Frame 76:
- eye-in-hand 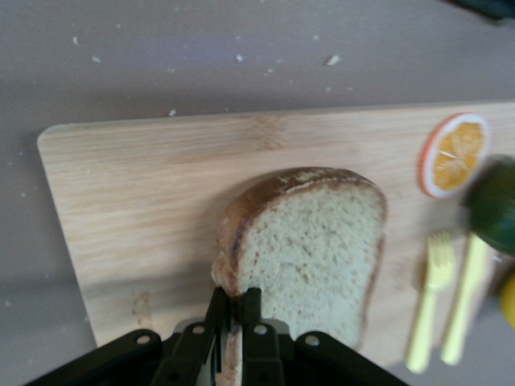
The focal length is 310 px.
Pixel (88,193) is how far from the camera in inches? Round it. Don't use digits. five inches
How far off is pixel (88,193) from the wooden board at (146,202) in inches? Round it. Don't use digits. one inch
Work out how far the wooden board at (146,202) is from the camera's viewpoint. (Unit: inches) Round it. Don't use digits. six inches
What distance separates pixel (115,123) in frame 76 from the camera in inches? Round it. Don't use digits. five inches
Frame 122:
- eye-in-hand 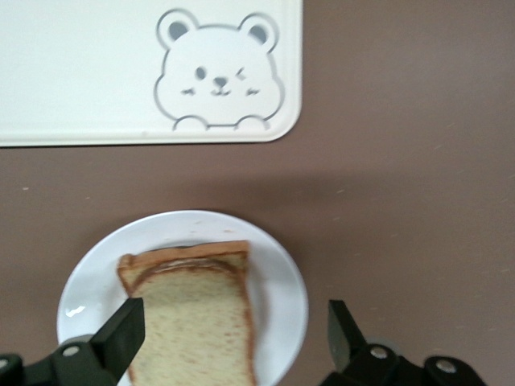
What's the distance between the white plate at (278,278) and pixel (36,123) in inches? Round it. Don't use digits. ten inches
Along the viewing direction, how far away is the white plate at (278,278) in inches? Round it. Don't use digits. twelve inches
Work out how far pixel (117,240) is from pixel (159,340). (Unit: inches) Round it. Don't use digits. four inches
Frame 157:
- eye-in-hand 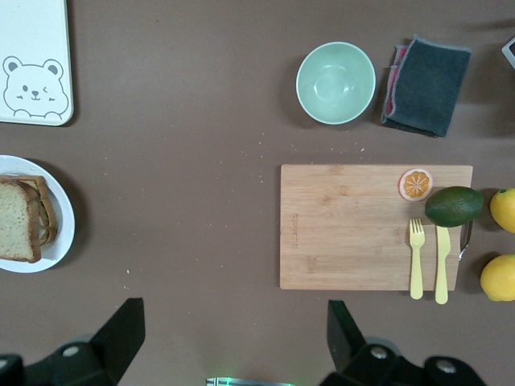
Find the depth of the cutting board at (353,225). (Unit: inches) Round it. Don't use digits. twenty-two inches
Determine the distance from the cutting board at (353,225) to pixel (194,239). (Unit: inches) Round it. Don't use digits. twelve inches
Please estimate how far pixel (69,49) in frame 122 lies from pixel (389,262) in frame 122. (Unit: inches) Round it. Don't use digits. fifteen inches
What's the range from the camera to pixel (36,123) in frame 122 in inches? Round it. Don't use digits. ten inches
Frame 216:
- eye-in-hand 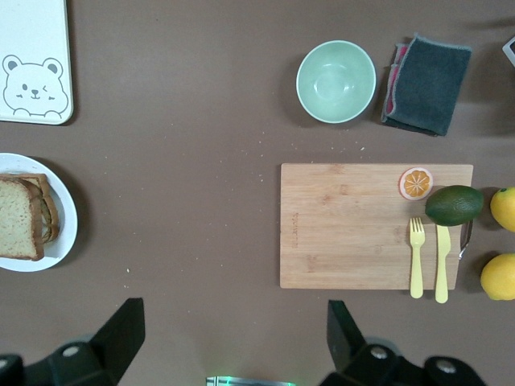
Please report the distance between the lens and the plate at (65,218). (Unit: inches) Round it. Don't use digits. twenty-two inches
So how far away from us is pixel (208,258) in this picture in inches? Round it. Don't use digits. twenty-four inches
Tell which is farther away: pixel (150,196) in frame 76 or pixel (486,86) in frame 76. pixel (486,86) in frame 76
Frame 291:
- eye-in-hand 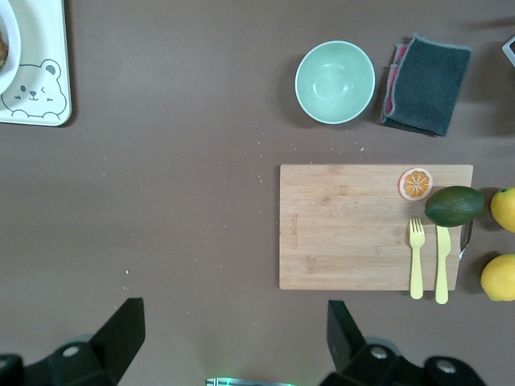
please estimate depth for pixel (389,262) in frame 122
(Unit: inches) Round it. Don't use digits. fourteen inches
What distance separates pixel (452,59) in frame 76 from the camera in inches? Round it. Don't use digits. eight inches
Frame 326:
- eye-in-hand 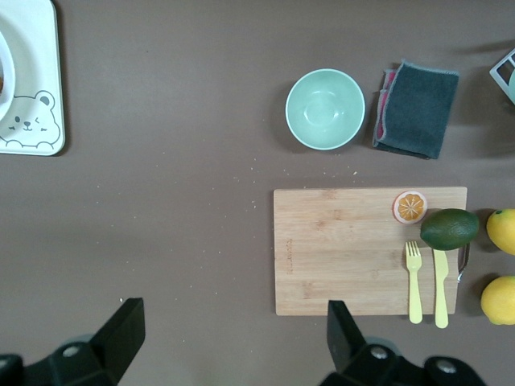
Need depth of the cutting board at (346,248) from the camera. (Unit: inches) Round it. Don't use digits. twenty-two inches
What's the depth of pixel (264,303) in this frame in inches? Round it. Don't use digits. twenty-three inches
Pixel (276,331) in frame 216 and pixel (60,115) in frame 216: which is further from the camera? pixel (276,331) in frame 216
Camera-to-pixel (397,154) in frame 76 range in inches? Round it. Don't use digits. seven inches
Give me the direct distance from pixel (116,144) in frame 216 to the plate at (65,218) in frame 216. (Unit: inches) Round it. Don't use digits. seven inches
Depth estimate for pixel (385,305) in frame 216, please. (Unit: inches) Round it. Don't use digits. twenty-four inches
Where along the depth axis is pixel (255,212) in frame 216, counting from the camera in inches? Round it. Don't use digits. twenty-three inches
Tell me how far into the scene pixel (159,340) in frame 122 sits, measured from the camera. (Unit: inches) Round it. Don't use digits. ten inches
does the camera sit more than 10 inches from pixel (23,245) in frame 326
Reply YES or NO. YES
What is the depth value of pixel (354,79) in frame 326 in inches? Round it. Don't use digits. twenty inches
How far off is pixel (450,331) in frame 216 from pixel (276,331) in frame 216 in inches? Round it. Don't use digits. fourteen inches
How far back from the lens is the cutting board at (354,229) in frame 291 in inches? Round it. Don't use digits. twenty-two inches
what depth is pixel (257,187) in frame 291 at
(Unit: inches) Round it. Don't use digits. twenty-two inches
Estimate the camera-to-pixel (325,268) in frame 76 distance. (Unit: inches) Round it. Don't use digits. seven inches
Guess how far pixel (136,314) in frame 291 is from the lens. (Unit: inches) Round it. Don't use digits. six inches
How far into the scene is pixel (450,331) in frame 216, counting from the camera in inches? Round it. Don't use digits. twenty-four inches
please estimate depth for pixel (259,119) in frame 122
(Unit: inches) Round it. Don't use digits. twelve inches
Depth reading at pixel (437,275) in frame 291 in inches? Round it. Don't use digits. twenty-two inches
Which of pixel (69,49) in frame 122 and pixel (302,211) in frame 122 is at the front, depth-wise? pixel (69,49) in frame 122
